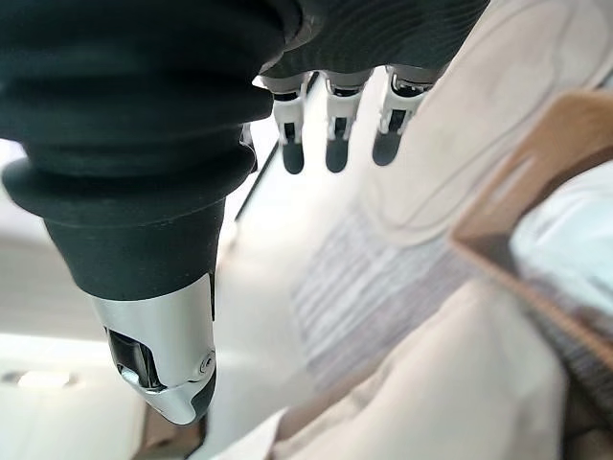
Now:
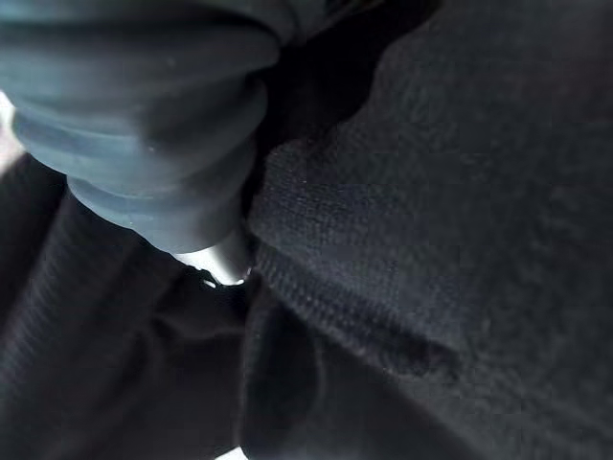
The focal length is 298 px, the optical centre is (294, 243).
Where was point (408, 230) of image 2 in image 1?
out of view
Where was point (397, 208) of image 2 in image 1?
out of view
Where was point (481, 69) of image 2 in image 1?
out of view
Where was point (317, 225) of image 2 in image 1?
out of view
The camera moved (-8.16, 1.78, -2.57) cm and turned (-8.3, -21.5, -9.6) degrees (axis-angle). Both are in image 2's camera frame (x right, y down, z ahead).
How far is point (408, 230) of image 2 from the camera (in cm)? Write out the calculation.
Same point in image 1: out of view, so can't triangulate
Depth by eye ≈ 4.9 cm
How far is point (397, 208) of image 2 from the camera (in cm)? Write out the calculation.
Same point in image 1: out of view, so can't triangulate
Depth by eye ≈ 5.1 cm
